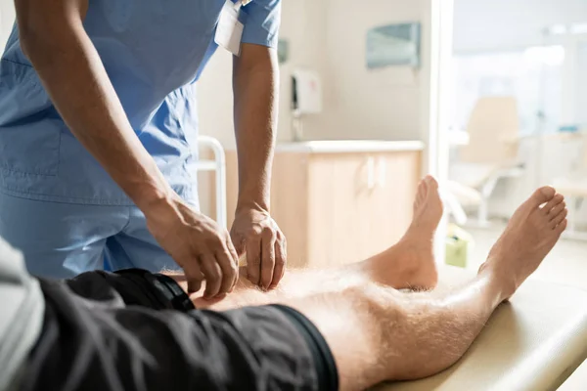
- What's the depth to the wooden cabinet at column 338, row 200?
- 337.2 cm
